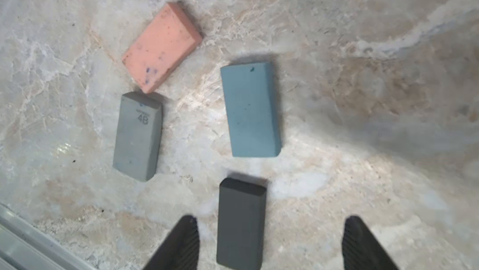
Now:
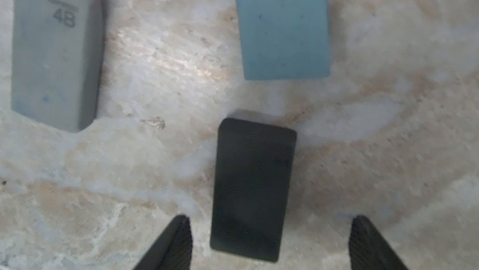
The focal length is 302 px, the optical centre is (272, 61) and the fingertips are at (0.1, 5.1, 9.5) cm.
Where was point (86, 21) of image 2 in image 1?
[153, 121]
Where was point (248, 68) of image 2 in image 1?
[233, 150]
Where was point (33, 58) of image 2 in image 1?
[126, 139]
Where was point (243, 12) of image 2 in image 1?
[230, 120]
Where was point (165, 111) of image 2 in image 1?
[193, 171]
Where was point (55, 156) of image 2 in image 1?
[131, 195]
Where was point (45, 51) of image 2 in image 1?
[132, 135]
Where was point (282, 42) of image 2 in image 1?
[250, 137]
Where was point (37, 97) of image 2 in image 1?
[126, 160]
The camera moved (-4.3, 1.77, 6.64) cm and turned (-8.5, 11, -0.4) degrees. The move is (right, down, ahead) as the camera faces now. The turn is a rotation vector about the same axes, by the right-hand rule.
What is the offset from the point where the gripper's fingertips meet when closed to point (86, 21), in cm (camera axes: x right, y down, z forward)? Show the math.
In image 1: (153, 121)
Lens distortion: small, but non-square pixels can throw off triangulation
Depth by eye ≈ 8.9 cm
Right of the camera = (x - centre x) * depth / focal length = (86 - 272) * 8.9 / 302 = -5.5 cm
Down from the camera = (y - centre y) * depth / focal length = (21 - 61) * 8.9 / 302 = -1.2 cm
Offset = (right, down, depth) - fingertips = (-5.5, -1.2, 8.9) - (0.1, 5.1, 9.5) = (-5.6, -6.3, -0.6) cm
Between the fingers? no
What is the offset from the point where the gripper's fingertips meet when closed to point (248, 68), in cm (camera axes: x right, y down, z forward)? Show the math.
In image 1: (233, 150)
Lens distortion: small
Without the rotation = (233, 150) rotated by (8.5, -11, 0.4) degrees = (174, 105)
Shift in x = 174 - 248 = -74 px
Pixels from centre = 174 - 272 = -98 px
Depth = (focal length * move right - pixels from centre * move ahead) / shift = (302 * (-4.3) - (-98) * 6.64) / (-74) = (-1298.6 - (-650.72)) / (-74) = -647.88 / (-74) = 8.8 cm
Right of the camera = (x - centre x) * depth / focal length = (248 - 272) * 8.8 / 302 = -0.7 cm
Down from the camera = (y - centre y) * depth / focal length = (68 - 61) * 8.8 / 302 = 0.2 cm
Offset = (right, down, depth) - fingertips = (-0.7, 0.2, 8.8) - (0.1, 5.1, 9.5) = (-0.8, -4.9, -0.7) cm
Between the fingers? no
